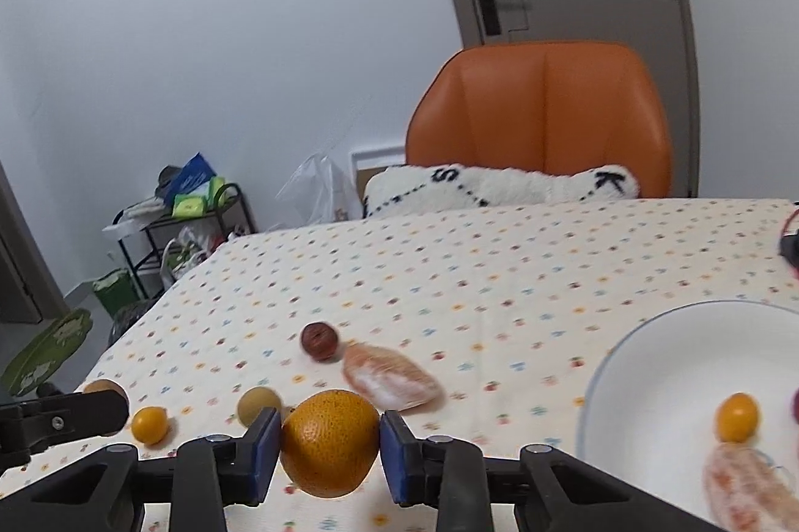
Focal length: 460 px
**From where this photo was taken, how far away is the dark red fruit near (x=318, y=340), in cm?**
30.5cm.

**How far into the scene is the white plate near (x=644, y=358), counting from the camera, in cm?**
I'd say 19.0cm.

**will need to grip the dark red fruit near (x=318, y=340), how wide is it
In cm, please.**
About 2.6cm.

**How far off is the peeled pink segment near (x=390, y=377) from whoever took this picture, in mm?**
Approximately 249mm.

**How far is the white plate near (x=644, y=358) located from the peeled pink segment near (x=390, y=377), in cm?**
About 13.9cm apart.

